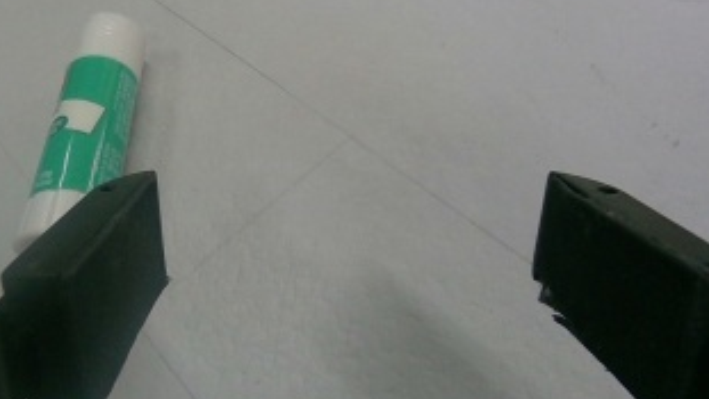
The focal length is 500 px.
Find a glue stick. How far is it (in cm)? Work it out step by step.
Location: (85, 147)
Edge pixels: (52, 128), (124, 150)
Apparent span = √((124 - 52)² + (150 - 128)²) = 75 px
True span ≈ 2.3 cm
Depth = focal length × true span / apparent span = 500 × 2.3 / 75 = 15.3 cm
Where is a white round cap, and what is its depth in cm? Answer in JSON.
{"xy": [112, 39], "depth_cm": 18.2}
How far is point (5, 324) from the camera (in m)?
0.06
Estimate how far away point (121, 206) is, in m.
0.08
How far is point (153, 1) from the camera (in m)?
0.23
